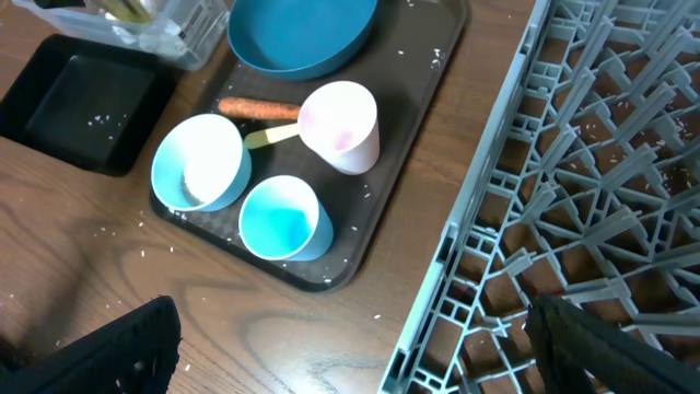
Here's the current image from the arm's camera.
Distance between end-effector fingertips and the black tray at pixel (397, 66) in cm?

39.6 cm.

